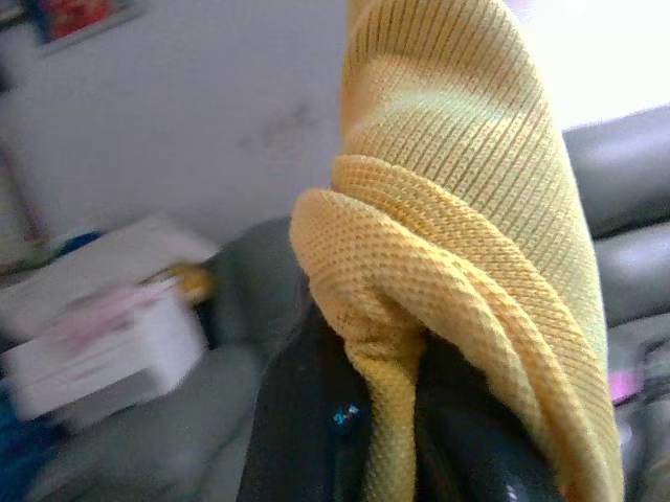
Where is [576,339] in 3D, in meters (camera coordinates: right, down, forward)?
(0.036, 0.014, 0.064)

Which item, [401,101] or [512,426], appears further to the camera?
[401,101]

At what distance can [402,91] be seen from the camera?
83 millimetres

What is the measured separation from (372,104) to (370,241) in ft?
0.124

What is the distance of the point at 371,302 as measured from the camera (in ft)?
0.197

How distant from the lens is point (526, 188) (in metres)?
0.071

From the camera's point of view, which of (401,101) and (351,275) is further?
(401,101)

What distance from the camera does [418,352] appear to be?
6.4cm

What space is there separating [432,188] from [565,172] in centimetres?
3.0

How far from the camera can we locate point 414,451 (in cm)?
6.0

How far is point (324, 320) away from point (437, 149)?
0.111 ft

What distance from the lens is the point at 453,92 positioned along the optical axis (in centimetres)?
7.9

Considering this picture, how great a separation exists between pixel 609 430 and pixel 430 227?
0.044 meters

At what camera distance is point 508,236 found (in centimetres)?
6.8

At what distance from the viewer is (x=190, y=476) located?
0.898m

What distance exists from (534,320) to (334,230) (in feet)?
0.106

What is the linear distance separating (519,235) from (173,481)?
1019 mm

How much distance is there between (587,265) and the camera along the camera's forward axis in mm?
74

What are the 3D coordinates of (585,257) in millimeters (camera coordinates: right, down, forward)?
(44, 2, 75)

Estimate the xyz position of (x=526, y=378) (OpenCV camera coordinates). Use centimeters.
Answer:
(2.6, 1.8, 5.8)
